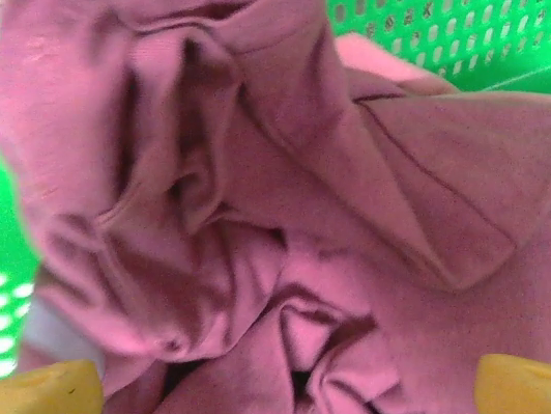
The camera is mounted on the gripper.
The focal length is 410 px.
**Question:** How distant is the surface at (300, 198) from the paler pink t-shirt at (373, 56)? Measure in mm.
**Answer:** About 58 mm apart.

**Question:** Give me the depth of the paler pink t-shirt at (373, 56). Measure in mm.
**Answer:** Around 143 mm.

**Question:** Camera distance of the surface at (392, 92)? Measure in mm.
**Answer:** The surface at (392, 92) sits about 140 mm away.

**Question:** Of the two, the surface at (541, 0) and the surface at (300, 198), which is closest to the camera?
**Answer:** The surface at (300, 198) is closer.

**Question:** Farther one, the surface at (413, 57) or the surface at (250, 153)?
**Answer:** The surface at (413, 57) is the more distant one.

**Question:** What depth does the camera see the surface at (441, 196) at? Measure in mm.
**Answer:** The camera is 122 mm from the surface at (441, 196).

